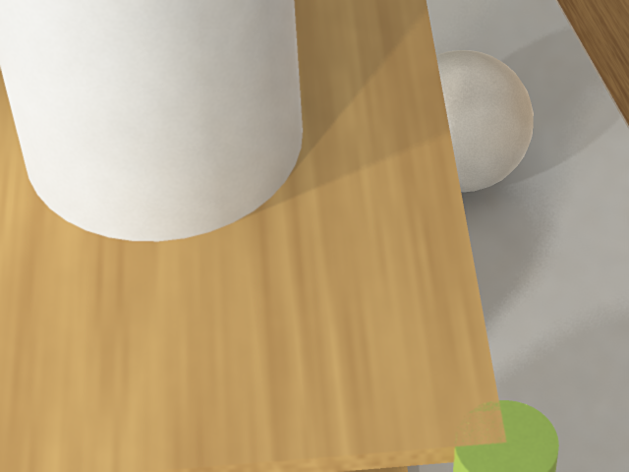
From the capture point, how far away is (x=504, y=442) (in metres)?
0.315

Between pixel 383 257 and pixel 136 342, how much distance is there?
5.8 cm

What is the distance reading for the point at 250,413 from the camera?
12.71 inches

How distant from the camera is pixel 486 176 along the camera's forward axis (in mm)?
721

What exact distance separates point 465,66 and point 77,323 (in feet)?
1.326

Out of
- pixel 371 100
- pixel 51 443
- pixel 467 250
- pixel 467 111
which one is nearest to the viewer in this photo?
pixel 51 443

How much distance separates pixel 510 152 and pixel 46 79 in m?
0.417

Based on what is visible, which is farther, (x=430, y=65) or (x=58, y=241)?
(x=430, y=65)

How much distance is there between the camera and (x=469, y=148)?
70.9 centimetres

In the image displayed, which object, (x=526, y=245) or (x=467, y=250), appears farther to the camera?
(x=526, y=245)

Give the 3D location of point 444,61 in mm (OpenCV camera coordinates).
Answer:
(60, -80, 720)

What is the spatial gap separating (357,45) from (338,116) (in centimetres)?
2.6

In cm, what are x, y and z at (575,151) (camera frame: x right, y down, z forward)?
(12.8, -4.1, 76.9)

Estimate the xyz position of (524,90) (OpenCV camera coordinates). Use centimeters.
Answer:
(9.7, -6.7, 72.4)

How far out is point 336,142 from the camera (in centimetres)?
37.5

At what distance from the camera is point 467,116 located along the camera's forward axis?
0.705 m

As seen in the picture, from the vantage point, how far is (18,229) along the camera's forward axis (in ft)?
1.183

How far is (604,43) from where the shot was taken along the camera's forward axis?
1.394m

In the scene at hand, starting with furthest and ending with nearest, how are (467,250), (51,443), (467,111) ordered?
(467,111), (467,250), (51,443)

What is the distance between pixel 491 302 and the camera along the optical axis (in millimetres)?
707

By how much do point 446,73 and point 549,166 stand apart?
0.275 feet

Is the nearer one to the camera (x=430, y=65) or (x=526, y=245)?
(x=430, y=65)
